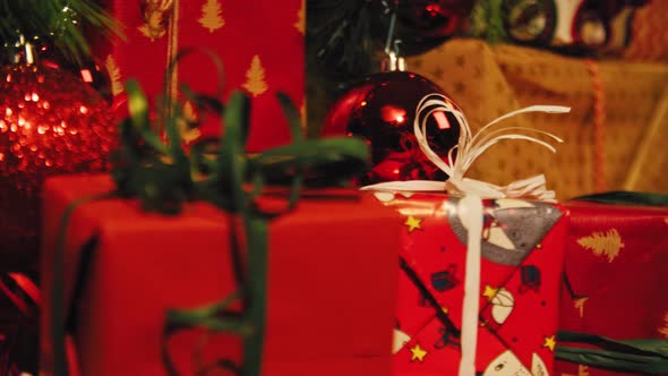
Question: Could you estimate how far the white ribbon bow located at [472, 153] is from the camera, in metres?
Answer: 0.540 m

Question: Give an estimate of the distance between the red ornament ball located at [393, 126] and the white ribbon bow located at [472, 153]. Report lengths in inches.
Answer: 2.5 in

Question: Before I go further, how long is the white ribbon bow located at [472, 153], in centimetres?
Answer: 10.3 cm

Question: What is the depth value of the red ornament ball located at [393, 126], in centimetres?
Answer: 58.8 cm

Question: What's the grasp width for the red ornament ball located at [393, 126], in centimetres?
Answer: 7.7 cm

